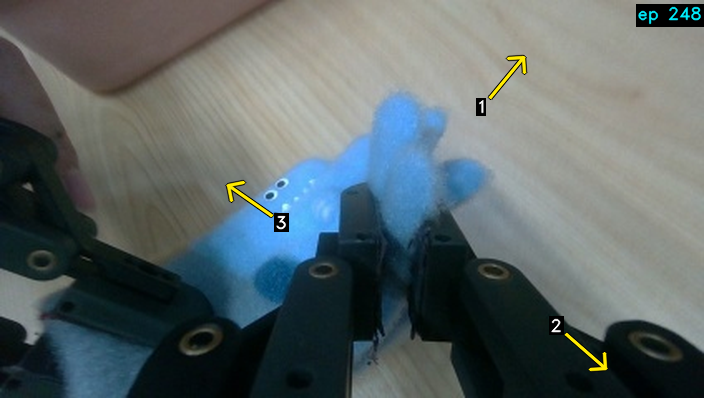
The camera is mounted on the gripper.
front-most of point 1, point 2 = Point 2
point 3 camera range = 19 centimeters
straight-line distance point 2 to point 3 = 18 centimeters
